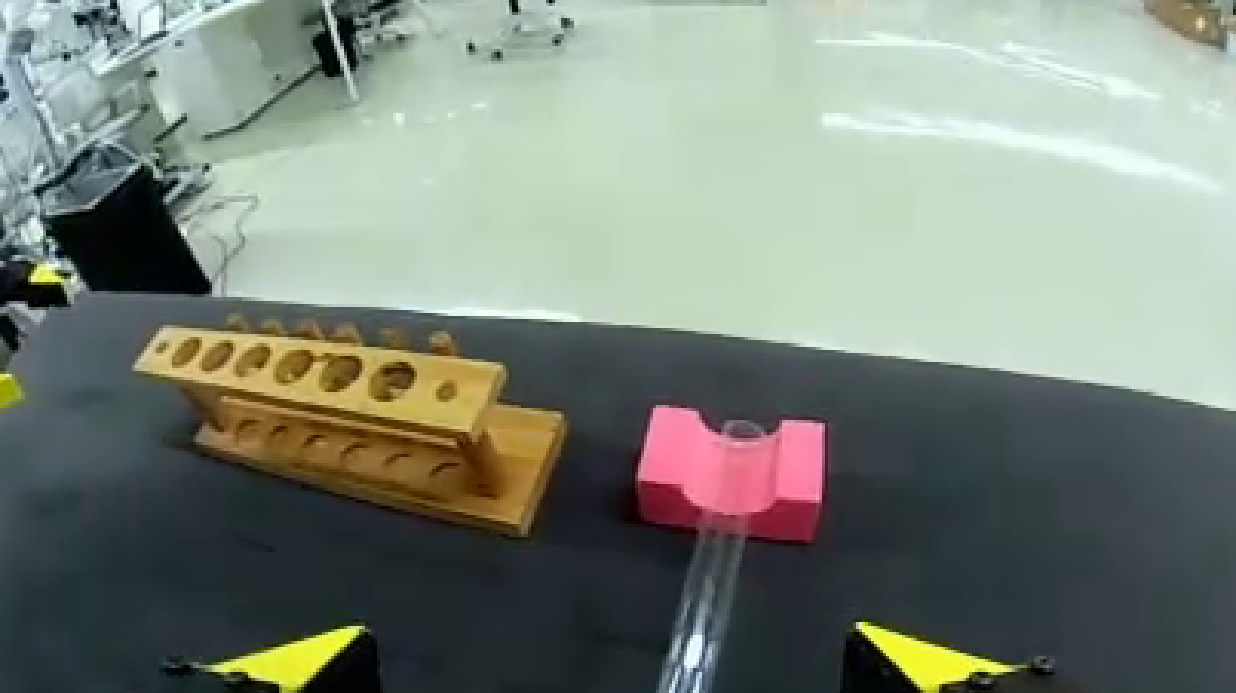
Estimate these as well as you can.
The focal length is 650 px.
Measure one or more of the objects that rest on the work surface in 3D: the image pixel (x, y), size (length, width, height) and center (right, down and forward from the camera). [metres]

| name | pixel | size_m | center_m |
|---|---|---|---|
| wooden test tube rack | [409, 430] | [0.239, 0.065, 0.085] | [-0.153, 0.033, 0.310] |
| pink block | [685, 470] | [0.079, 0.042, 0.039] | [0.051, 0.062, 0.282] |

